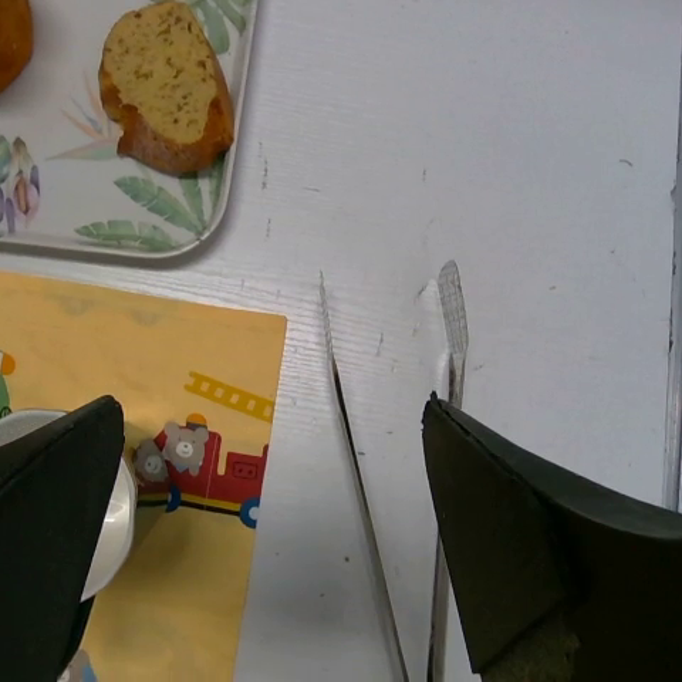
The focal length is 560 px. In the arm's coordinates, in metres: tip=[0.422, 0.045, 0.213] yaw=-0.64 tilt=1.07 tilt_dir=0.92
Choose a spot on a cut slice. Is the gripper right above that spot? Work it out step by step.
Cut slice: pixel (165, 88)
Spot straight below the gripper: (280, 434)
Gap right in the picture ≈ -0.072 m
Gap up in the picture ≈ 0.207 m
Picture right, in the arm's axes = (cos(yaw), sin(yaw)) = (cos(-0.64), sin(-0.64)) = (0.802, -0.597)
Picture up, in the arm's axes = (-sin(yaw), cos(yaw)) = (0.597, 0.802)
Move = gap right · picture right + gap up · picture up = -0.072 · (0.802, -0.597) + 0.207 · (0.597, 0.802) = (0.066, 0.209) m
New position = tip + move = (0.422, 0.045) + (0.066, 0.209) = (0.488, 0.254) m
Distance to move = √(0.066² + 0.209²) = 0.219 m
Lined up (within 0.02 m)? 0.219 ≥ 0.02, so no
